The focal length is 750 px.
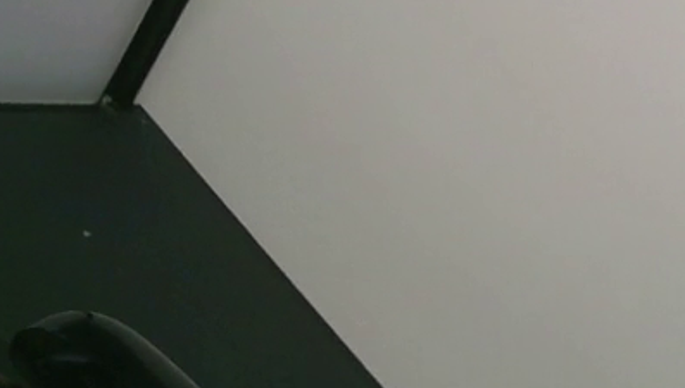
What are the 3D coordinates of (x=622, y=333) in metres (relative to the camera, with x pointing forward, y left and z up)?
(0.665, -0.253, -0.126)

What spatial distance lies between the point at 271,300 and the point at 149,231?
0.480 ft

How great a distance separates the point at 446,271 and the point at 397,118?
0.165 metres

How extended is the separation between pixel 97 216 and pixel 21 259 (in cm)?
10.6

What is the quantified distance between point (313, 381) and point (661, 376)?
327 mm

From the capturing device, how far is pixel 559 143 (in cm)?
67.9

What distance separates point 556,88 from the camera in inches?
26.57

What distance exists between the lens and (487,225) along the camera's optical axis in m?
0.730

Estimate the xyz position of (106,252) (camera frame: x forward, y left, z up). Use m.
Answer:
(0.746, 0.222, -0.054)

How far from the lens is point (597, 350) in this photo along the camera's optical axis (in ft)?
2.230

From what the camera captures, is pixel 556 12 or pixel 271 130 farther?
pixel 271 130

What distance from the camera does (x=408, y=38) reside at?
76.1cm

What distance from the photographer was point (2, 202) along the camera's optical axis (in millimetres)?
724

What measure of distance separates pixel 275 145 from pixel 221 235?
117mm

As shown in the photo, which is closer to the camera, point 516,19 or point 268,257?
point 516,19

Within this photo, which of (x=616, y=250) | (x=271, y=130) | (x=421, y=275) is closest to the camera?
(x=616, y=250)

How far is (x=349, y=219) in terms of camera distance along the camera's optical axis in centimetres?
82.5

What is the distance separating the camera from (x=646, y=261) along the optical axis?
25.41 inches

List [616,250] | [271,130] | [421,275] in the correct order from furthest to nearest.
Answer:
[271,130] → [421,275] → [616,250]

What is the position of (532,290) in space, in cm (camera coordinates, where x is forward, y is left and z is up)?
(71.0, -18.2, -9.2)

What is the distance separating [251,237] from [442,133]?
0.904 feet

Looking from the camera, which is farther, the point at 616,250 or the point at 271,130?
the point at 271,130

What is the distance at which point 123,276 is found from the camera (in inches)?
28.80
